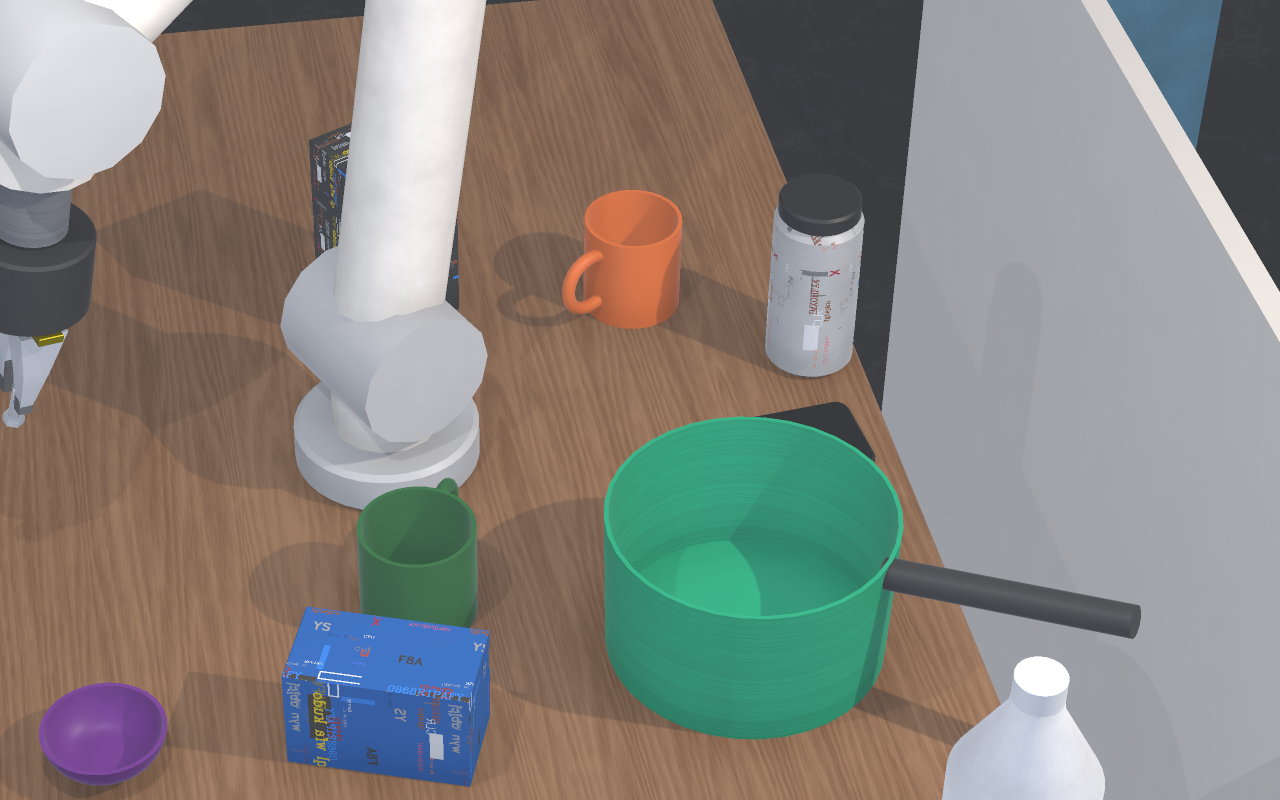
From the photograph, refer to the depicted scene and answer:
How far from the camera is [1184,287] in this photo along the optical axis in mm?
2187

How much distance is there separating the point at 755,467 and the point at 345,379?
0.29m

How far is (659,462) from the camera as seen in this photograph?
205.7 centimetres

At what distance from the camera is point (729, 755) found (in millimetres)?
1977

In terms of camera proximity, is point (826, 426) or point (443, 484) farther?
point (826, 426)

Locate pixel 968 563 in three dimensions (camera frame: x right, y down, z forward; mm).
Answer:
(313, 156, 2839)

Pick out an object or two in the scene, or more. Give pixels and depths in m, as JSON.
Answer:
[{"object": "mug", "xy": [417, 541], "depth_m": 2.087}]

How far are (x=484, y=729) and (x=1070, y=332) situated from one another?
0.72m

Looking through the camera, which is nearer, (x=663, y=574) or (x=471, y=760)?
(x=471, y=760)

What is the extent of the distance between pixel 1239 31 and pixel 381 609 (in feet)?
8.53

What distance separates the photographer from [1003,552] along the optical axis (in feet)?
8.92

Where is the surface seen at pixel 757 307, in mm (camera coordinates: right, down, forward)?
(92, -73, 2343)

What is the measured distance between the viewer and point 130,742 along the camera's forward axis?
196.7cm

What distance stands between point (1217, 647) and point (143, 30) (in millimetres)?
932

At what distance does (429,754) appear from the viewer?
1.94 meters

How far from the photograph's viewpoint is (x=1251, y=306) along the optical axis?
2062 mm

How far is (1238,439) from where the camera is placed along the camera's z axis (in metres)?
2.11

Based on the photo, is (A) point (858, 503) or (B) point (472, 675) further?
(A) point (858, 503)
